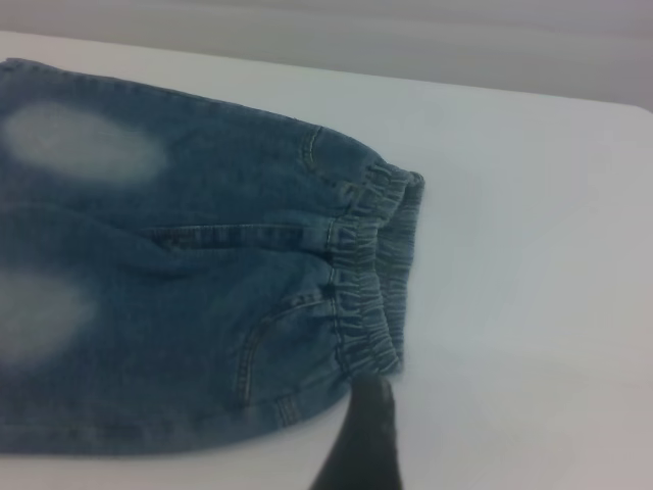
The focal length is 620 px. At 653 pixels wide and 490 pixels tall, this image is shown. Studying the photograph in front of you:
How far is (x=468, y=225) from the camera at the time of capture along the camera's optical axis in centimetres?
59.8

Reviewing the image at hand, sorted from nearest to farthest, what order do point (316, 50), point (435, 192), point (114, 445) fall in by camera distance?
point (114, 445) → point (435, 192) → point (316, 50)

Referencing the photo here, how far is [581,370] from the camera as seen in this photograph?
19.58 inches

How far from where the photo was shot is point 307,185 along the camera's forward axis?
0.596 metres

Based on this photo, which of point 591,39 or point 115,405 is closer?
point 115,405

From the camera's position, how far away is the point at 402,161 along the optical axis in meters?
0.658

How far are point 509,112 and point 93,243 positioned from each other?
0.472m

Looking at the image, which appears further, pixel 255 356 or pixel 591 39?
pixel 591 39

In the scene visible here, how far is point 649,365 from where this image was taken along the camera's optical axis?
0.500 metres

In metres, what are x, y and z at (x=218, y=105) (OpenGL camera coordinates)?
(-0.111, 0.159, -0.680)

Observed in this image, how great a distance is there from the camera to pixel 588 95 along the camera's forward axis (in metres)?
0.800

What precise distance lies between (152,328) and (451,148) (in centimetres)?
36.8

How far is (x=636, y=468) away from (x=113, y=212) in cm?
47.3

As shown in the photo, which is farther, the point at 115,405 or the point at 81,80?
the point at 81,80

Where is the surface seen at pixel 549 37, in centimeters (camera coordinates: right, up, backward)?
(27.7, 26.0, -76.0)

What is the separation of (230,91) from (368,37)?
0.196 m

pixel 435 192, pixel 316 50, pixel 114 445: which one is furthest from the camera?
pixel 316 50

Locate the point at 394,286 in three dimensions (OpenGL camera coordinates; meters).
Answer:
(0.063, -0.030, -0.532)

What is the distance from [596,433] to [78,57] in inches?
27.74

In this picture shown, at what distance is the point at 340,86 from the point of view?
746 mm

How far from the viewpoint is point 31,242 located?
0.551m

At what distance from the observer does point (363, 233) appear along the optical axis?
21.79 inches

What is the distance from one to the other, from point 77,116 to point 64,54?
168 millimetres
